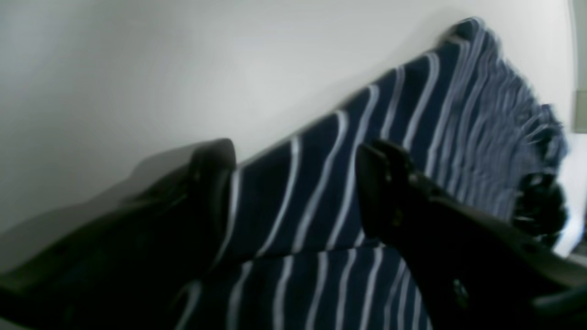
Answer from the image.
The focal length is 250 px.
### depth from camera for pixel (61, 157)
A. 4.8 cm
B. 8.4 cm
B.

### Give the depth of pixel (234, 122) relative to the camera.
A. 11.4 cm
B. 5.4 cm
A.

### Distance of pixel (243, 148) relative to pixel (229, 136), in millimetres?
8 mm.

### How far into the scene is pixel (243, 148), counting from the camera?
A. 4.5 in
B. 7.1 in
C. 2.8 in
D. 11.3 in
A.

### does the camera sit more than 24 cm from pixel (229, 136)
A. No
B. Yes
A.

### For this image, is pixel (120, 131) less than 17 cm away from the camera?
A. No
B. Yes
B.

